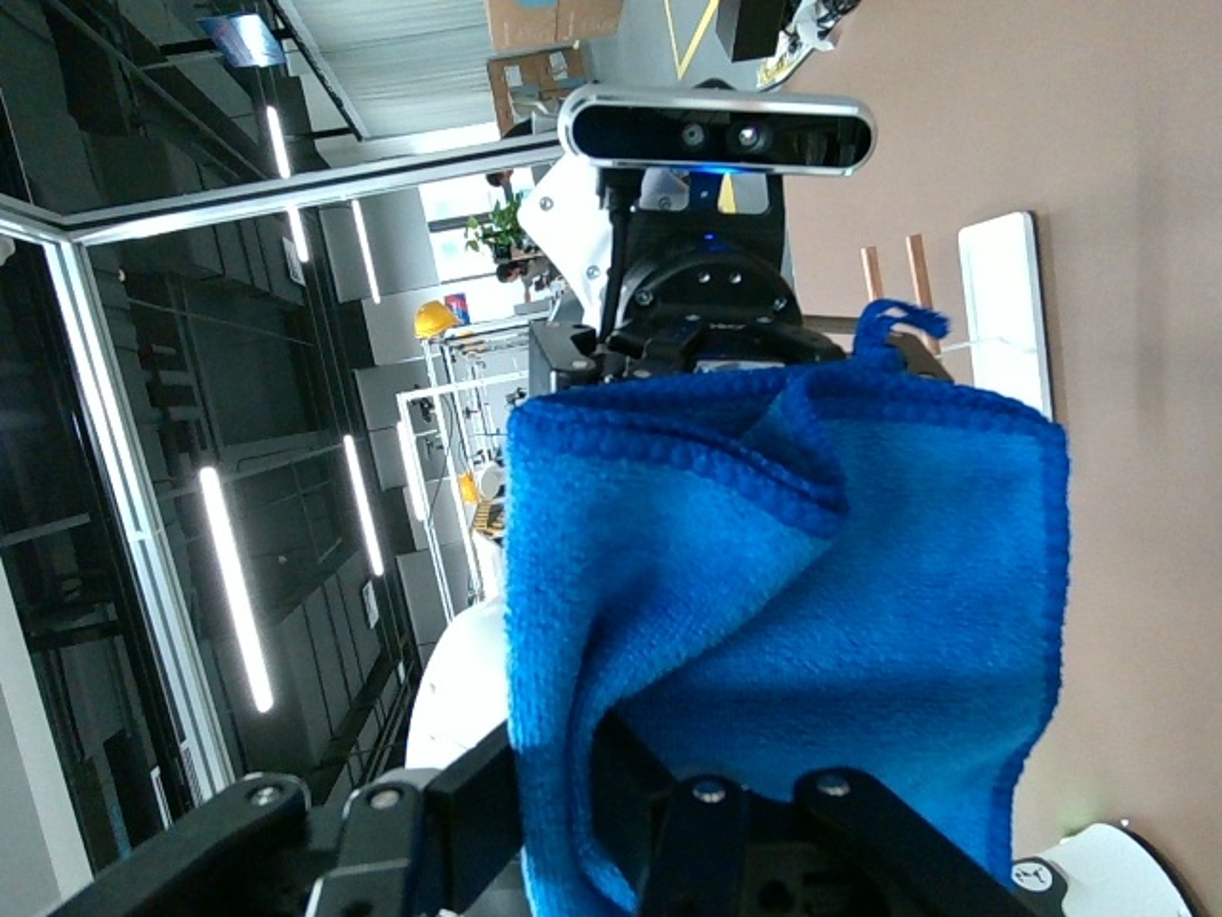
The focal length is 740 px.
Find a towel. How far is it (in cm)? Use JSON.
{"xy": [821, 554], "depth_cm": 13.8}
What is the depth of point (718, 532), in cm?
12.9
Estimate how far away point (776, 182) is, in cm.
24.4
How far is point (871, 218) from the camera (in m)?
1.01
